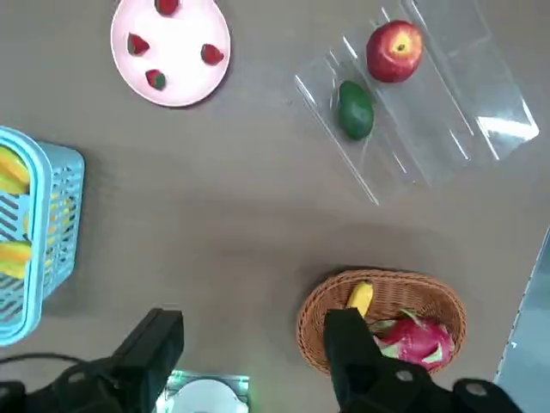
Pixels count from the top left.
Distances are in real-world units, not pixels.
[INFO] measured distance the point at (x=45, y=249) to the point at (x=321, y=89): 51.6 centimetres
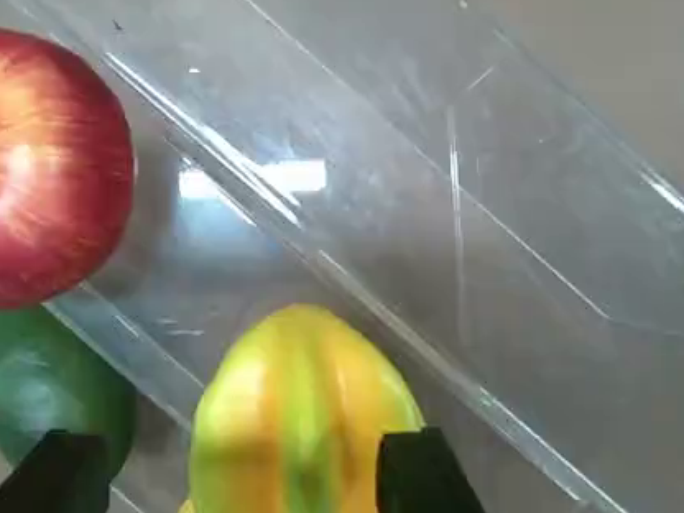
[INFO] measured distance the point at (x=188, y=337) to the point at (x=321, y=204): 9.4 centimetres
